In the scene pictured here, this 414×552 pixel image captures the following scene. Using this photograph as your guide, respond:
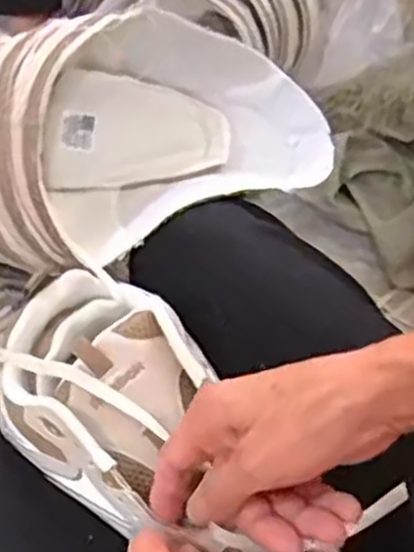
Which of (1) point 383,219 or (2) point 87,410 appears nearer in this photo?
(2) point 87,410

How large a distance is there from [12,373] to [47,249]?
0.079m

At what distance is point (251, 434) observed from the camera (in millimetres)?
327

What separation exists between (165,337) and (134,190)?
0.475ft

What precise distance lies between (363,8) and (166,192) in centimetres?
51.9

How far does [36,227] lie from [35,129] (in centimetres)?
5.7

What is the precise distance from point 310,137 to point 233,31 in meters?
0.342

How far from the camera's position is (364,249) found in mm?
875

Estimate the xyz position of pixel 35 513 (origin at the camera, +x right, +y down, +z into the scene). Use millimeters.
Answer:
(-91, 126, 392)

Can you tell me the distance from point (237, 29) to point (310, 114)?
13.03 inches

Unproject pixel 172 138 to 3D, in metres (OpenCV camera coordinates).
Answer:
(-0.025, -0.095, 0.547)

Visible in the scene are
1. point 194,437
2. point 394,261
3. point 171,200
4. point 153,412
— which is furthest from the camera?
point 394,261

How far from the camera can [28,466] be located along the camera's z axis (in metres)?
0.417

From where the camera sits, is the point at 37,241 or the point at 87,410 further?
the point at 37,241

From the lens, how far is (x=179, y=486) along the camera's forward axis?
370 mm

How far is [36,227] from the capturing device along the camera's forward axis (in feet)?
1.475

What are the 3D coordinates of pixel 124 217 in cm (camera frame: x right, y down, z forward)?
(-5.3, -3.7, 49.3)

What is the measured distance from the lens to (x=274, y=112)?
57.3cm

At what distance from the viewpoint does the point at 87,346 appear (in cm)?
40.3

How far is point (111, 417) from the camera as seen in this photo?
39.2cm

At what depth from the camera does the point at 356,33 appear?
0.899 metres

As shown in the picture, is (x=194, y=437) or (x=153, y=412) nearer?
(x=194, y=437)

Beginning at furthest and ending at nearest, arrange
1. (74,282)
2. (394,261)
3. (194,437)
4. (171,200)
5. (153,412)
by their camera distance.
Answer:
1. (394,261)
2. (171,200)
3. (74,282)
4. (153,412)
5. (194,437)
